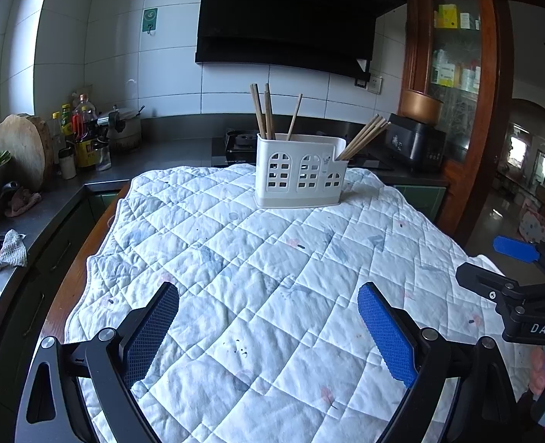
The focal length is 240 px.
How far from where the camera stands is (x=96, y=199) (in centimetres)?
62.4

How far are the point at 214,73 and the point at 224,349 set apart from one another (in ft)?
3.744

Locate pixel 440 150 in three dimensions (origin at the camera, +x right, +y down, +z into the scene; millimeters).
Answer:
(818, -340, 901)

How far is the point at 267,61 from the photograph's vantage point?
92.0 centimetres

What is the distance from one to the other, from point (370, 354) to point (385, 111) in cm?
144.0

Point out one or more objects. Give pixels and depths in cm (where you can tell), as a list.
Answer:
- quilted cloth (258, 278): 31.7 cm
- round chopping block (23, 149)
- wooden cabinet (454, 66)
- rag (10, 251)
- white utensil holder (300, 174): 46.3 cm

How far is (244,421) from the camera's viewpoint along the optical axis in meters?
0.155

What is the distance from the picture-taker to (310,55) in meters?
0.938

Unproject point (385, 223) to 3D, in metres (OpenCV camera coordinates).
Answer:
(0.244, 0.004, 0.475)

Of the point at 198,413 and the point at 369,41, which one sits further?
the point at 369,41

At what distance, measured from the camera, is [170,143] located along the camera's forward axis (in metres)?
0.976

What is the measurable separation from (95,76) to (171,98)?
460 mm

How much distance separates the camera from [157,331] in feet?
0.267

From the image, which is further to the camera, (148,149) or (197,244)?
(148,149)

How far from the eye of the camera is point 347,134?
1.253 metres

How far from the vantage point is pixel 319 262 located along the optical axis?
35.5 cm

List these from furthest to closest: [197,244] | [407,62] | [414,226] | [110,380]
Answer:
[407,62]
[414,226]
[197,244]
[110,380]

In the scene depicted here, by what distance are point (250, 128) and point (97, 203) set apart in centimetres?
79.4
